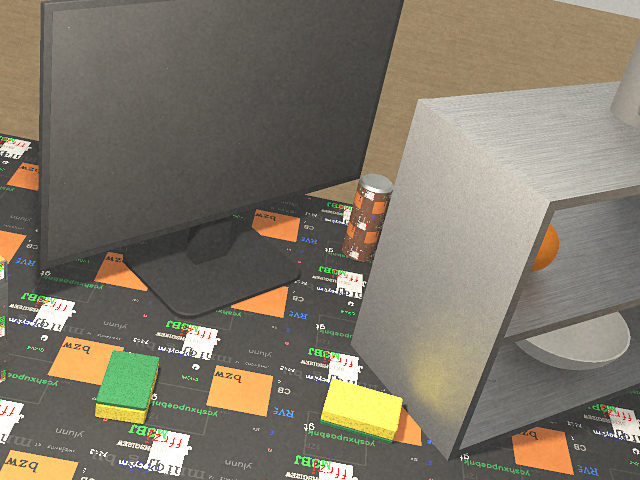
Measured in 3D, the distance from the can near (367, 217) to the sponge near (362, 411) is 352 mm.
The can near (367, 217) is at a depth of 1312 mm.
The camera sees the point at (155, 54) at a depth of 998 mm.
